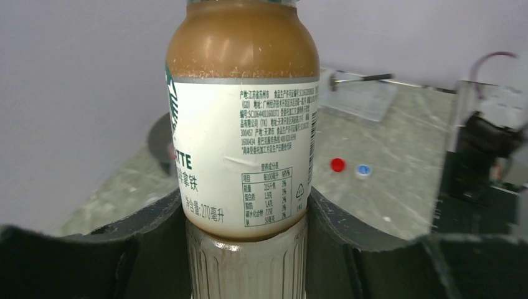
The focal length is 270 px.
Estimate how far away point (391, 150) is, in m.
0.61
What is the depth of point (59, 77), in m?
0.53
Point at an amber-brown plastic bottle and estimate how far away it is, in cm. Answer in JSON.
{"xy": [243, 68], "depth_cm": 7.2}
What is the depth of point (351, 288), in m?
0.06
